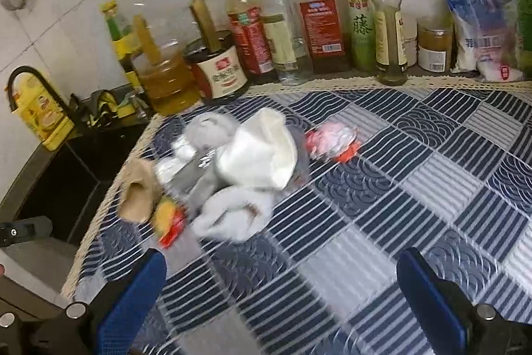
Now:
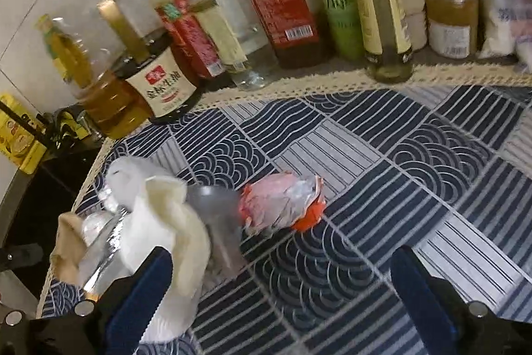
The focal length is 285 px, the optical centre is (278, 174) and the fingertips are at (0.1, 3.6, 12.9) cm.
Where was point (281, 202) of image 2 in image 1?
[336, 137]
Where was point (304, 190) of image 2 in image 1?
[348, 133]
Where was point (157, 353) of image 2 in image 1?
[234, 254]
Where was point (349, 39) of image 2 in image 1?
[365, 55]
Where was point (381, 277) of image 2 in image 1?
[397, 183]
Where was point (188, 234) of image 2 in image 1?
[289, 146]
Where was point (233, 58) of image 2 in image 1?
[286, 59]
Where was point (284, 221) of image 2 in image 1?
[337, 149]
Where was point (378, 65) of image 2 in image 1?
[384, 73]
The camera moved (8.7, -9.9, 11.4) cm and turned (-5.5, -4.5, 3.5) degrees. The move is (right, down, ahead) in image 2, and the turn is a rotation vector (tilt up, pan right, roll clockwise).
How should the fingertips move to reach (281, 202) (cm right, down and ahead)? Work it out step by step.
Same point in image 1: (336, 137)
Lens distortion: small
Corrected for the turn = (336, 137) rotated by (5.5, 4.5, -3.5) degrees = (358, 103)
Parallax in y = 103 - 202 = -99 px
Pixels from centre = 103 - 174 = -71 px
Depth = (focal length * move down - pixels from centre * move ahead) / parallax = (285 * (-9.9) - (-71) * 11.4) / (-99) = (-2821.5 - (-809.4)) / (-99) = -2012.1 / (-99) = 20.3 cm
Right of the camera = (x - centre x) * depth / focal length = (281 - 278) * 20.3 / 285 = 0.2 cm
Down from the camera = (y - centre y) * depth / focal length = (202 - 174) * 20.3 / 285 = 2.0 cm
From the fingertips = (right, down, depth) - fingertips = (0.2, 2.0, 20.3) - (0.1, 3.6, 12.9) = (0.1, -1.6, 7.4) cm
Would the fingertips close on that exact spot? no
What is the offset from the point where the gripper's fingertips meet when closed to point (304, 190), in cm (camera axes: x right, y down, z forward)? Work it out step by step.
Same point in image 1: (348, 133)
Lens distortion: small
Corrected for the turn = (348, 133) rotated by (5.5, 4.5, -3.5) degrees = (370, 98)
Parallax in y = 98 - 190 = -92 px
Pixels from centre = 98 - 174 = -76 px
Depth = (focal length * move down - pixels from centre * move ahead) / parallax = (285 * (-9.9) - (-76) * 11.4) / (-92) = (-2821.5 - (-866.4)) / (-92) = -1955.1 / (-92) = 21.3 cm
Right of the camera = (x - centre x) * depth / focal length = (304 - 278) * 21.3 / 285 = 1.9 cm
Down from the camera = (y - centre y) * depth / focal length = (190 - 174) * 21.3 / 285 = 1.2 cm
From the fingertips = (right, down, depth) - fingertips = (1.9, 1.2, 21.3) - (0.1, 3.6, 12.9) = (1.8, -2.4, 8.4) cm
Would the fingertips close on that exact spot? no
